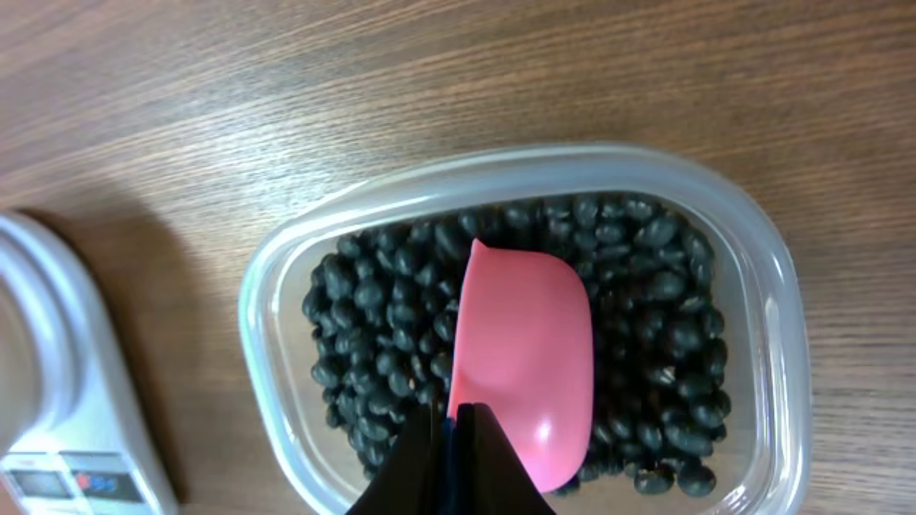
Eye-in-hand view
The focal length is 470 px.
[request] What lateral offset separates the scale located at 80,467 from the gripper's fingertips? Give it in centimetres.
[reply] Left by 24.4cm
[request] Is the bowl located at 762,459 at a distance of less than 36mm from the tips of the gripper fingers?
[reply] No
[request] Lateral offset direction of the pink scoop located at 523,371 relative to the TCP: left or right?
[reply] Right
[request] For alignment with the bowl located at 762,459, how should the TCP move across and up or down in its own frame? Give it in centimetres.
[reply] Right by 7.7cm; down by 2.2cm
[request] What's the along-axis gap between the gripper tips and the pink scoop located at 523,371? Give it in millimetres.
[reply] 25mm
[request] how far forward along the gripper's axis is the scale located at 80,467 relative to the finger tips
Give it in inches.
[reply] 5.6in
